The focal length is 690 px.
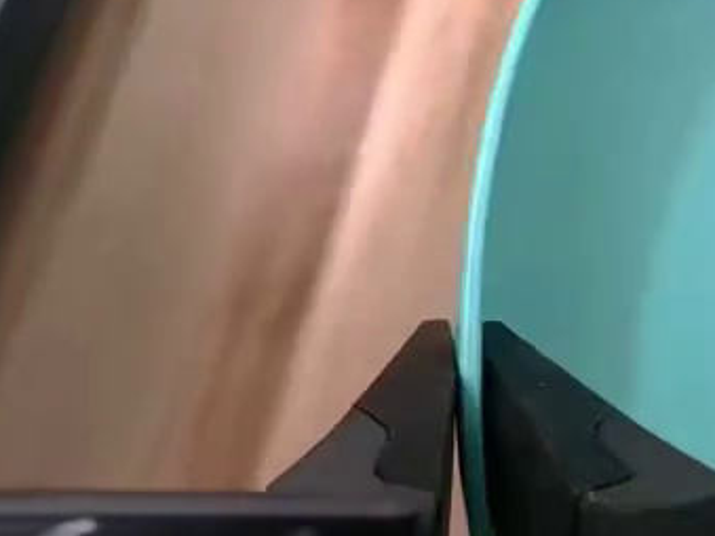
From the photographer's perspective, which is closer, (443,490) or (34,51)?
(443,490)

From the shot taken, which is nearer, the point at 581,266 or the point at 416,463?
the point at 416,463

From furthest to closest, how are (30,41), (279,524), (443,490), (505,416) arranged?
(30,41) > (505,416) > (443,490) > (279,524)

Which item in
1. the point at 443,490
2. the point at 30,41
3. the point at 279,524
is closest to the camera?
the point at 279,524

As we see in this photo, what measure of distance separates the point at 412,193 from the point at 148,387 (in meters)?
0.059

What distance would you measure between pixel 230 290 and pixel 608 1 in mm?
85

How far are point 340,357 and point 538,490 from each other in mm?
62

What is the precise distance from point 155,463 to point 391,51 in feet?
0.284

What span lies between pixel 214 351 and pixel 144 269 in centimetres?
1.9

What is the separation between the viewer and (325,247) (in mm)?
128

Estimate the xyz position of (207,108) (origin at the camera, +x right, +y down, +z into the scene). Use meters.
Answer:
(-0.027, -0.029, 0.126)

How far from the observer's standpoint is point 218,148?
0.126m

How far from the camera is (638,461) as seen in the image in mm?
62

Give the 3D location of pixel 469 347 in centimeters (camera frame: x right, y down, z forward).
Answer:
(1.5, 1.1, 9.2)

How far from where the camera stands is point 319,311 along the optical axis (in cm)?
12.6

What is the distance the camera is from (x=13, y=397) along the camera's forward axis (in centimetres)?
11.6

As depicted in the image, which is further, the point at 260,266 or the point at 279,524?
the point at 260,266

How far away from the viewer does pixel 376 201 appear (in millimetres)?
130

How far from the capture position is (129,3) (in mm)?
124

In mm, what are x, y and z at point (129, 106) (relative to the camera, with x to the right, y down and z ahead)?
(-40, -29, 123)

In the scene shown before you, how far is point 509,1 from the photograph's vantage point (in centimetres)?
13.8

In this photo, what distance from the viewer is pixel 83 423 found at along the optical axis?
118mm

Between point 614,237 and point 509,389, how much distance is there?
0.189ft
